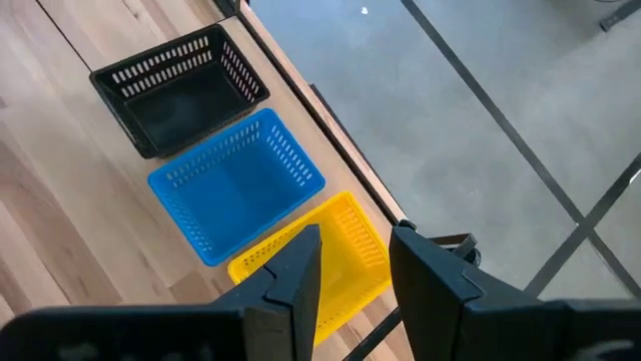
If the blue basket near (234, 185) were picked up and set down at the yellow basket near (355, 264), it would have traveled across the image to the right.
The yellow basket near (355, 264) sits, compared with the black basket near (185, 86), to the right in the photo.
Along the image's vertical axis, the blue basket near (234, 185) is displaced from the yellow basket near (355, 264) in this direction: up.
